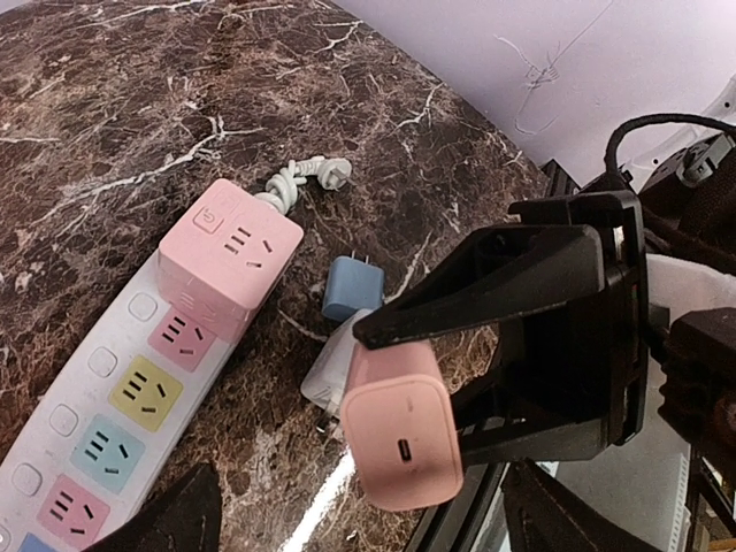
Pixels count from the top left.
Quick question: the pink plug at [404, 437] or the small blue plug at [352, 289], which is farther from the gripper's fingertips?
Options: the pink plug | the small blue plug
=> the small blue plug
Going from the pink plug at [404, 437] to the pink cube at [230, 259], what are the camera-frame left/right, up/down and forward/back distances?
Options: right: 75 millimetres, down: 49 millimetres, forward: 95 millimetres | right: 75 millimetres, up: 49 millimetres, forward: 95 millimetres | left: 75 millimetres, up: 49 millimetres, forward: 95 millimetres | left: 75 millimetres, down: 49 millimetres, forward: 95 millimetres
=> left: 75 millimetres, up: 49 millimetres, forward: 95 millimetres
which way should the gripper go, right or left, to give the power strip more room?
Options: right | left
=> right
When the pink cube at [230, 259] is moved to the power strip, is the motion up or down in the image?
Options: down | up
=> down
